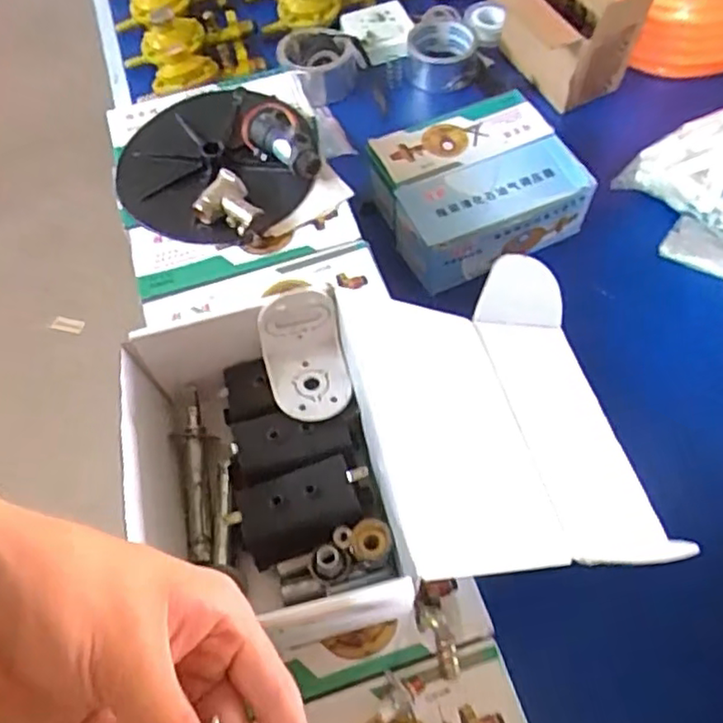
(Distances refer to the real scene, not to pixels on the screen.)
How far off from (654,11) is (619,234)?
0.292 meters

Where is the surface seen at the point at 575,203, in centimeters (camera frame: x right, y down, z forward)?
(22.0, -16.2, 67.6)

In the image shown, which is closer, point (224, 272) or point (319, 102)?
point (224, 272)

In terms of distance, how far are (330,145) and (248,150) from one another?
0.217 metres

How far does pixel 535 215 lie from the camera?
0.646m

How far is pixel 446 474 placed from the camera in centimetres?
50.4

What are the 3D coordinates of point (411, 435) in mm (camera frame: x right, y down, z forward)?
(38, 56, 500)

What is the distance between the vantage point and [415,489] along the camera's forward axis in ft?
1.674

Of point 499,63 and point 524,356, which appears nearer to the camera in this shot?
point 524,356

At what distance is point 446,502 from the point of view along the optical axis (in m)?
0.507

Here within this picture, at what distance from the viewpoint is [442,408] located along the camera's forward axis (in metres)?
0.487

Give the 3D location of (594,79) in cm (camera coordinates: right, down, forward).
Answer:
(28.4, -34.3, 80.0)

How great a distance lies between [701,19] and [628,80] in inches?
3.89

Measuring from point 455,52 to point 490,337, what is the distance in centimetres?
58.5

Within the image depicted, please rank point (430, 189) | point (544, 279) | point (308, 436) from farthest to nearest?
point (430, 189) → point (544, 279) → point (308, 436)

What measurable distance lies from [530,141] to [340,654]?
54.4cm

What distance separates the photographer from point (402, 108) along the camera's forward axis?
874mm

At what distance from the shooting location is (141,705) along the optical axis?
0.221 m

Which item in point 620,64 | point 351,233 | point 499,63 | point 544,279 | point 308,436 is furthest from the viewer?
point 499,63

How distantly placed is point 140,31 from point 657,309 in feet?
2.496

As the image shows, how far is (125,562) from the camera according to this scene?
0.243 metres

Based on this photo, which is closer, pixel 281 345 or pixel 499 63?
pixel 281 345

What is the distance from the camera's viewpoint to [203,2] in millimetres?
956
